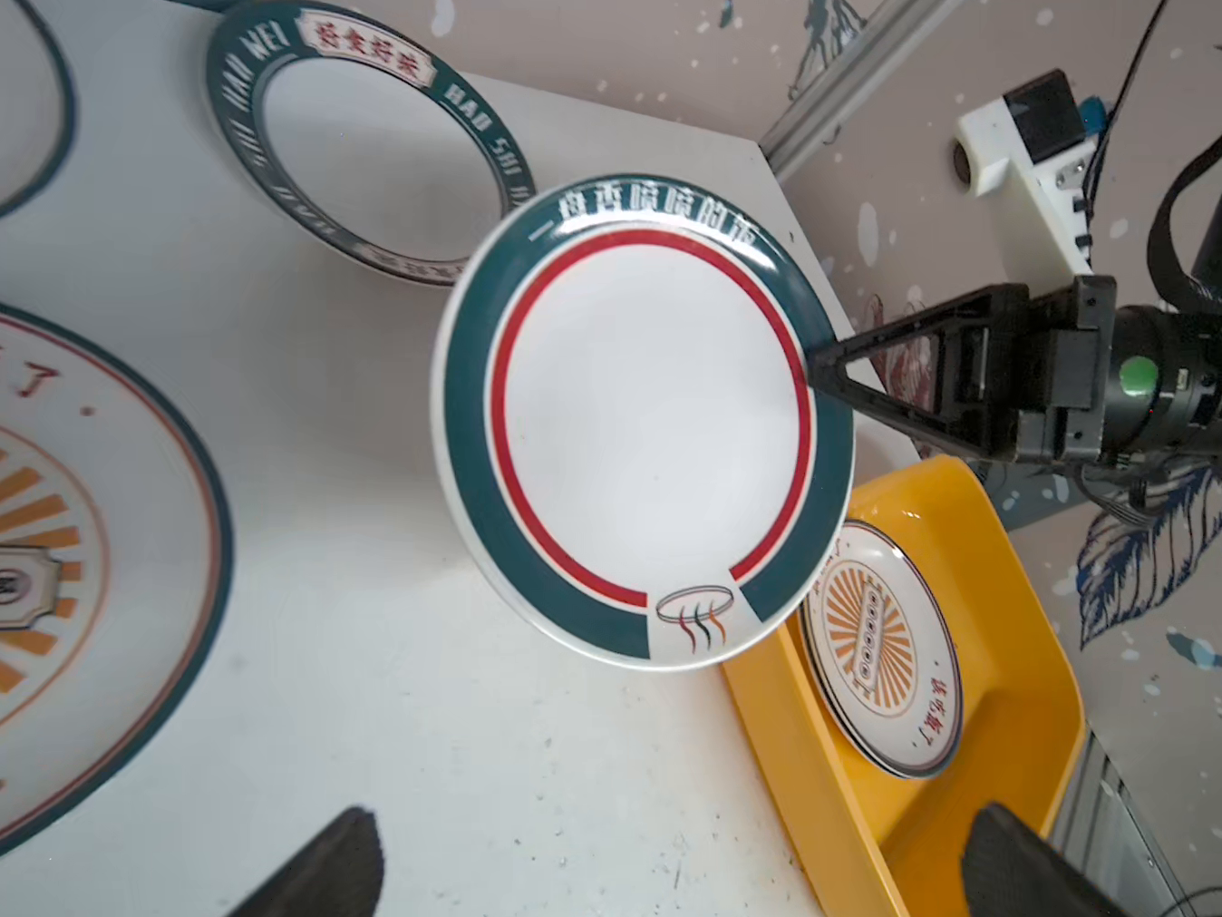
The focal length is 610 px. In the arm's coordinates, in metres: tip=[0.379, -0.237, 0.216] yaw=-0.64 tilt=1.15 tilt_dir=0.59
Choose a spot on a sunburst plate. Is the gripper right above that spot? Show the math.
Sunburst plate: pixel (877, 650)
Going straight down, the gripper lands at: (339, 877)
Error right in the image ≈ 0.340 m
Error up in the image ≈ 0.142 m
Image right, in the arm's axes = (cos(yaw), sin(yaw)) = (cos(-0.64), sin(-0.64)) = (0.802, -0.597)
Image up, in the arm's axes = (-sin(yaw), cos(yaw)) = (0.597, 0.802)
Move = error right * image right + error up * image up = 0.340 * (0.802, -0.597) + 0.142 * (0.597, 0.802) = (0.357, -0.089) m
Target = tip + move = (0.379, -0.237) + (0.357, -0.089) = (0.736, -0.326) m
Distance to move = sqrt(0.357^2 + (-0.089)^2) = 0.368 m
Lined up (within 0.02 m)? 0.368 >= 0.02, so no
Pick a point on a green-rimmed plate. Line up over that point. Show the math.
Green-rimmed plate: pixel (642, 443)
Going straight down, the gripper lands at: (339, 877)
Error right in the image ≈ 0.050 m
Error up in the image ≈ 0.139 m
Image right, in the arm's axes = (cos(yaw), sin(yaw)) = (cos(-0.64), sin(-0.64)) = (0.802, -0.597)
Image up, in the arm's axes = (-sin(yaw), cos(yaw)) = (0.597, 0.802)
Move = error right * image right + error up * image up = 0.050 * (0.802, -0.597) + 0.139 * (0.597, 0.802) = (0.123, 0.082) m
Target = tip + move = (0.379, -0.237) + (0.123, 0.082) = (0.502, -0.155) m
Distance to move = sqrt(0.123^2 + 0.082^2) = 0.148 m
Already lined up (within 0.02 m)? 0.148 >= 0.02, so no
